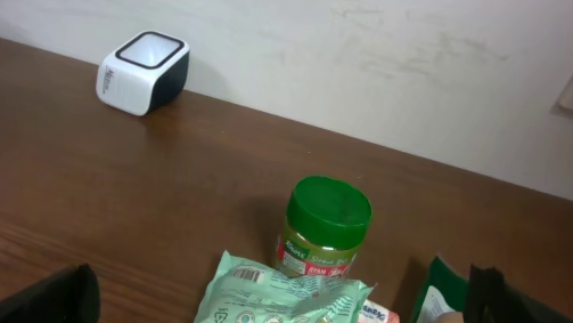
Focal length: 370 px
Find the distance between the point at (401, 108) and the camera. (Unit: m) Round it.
0.60 m
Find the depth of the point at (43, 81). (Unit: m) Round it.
0.53 m
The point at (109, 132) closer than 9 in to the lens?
no
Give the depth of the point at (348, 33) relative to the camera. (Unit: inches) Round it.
22 in
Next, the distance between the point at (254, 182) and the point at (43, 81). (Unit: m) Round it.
0.36 m
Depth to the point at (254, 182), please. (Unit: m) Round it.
0.44 m
